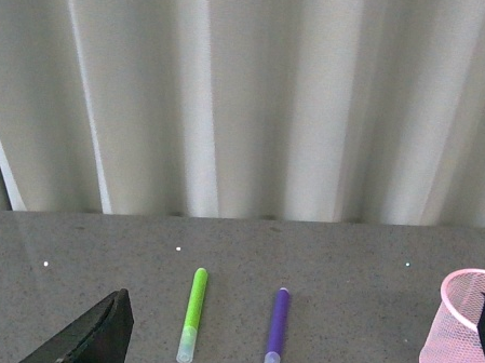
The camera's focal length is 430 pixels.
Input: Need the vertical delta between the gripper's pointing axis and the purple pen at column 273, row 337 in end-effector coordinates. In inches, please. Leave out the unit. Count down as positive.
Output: 10.4
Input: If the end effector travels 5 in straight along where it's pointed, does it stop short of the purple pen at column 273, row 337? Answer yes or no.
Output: Yes
